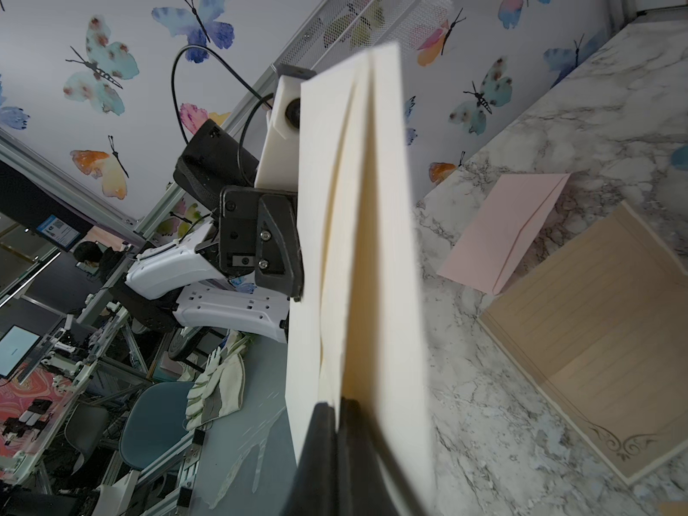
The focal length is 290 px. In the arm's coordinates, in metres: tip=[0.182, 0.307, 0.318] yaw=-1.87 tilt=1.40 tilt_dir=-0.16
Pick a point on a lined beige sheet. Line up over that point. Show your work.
Lined beige sheet: pixel (620, 330)
Going straight down, the gripper lands: below the picture
Offset right in the picture ≈ 0.142 m
Offset up in the picture ≈ 0.151 m
Picture right, in the arm's axes = (cos(yaw), sin(yaw)) = (cos(-1.87), sin(-1.87)) = (-0.295, -0.956)
Picture up, in the arm's axes = (-sin(yaw), cos(yaw)) = (0.956, -0.295)
Move = offset right * picture right + offset up * picture up = 0.142 * (-0.295, -0.956) + 0.151 * (0.956, -0.295) = (0.102, -0.180) m
New position = tip + move = (0.182, 0.307) + (0.102, -0.180) = (0.284, 0.127) m
Distance to move = sqrt(0.102^2 + (-0.180)^2) = 0.207 m
Already lined up (within 0.02 m)? 0.207 >= 0.02, so no
